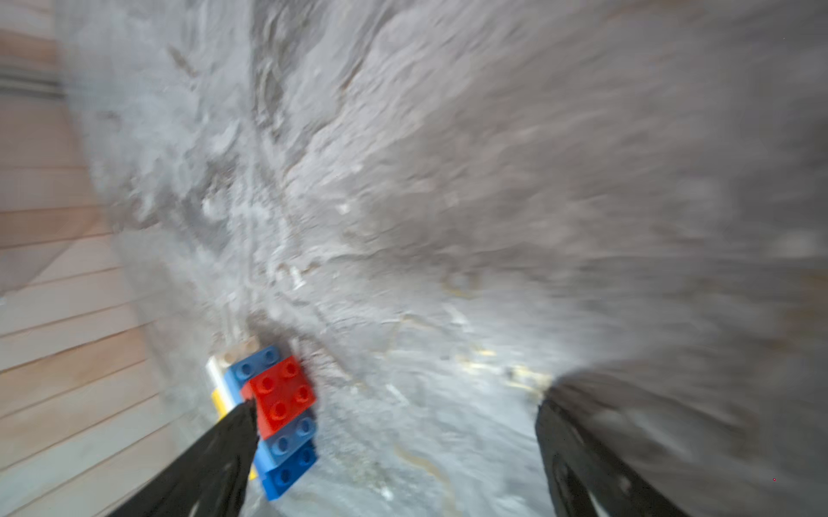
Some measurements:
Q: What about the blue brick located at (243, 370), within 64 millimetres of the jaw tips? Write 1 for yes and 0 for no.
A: 0
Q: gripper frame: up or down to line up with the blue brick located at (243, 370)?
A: down
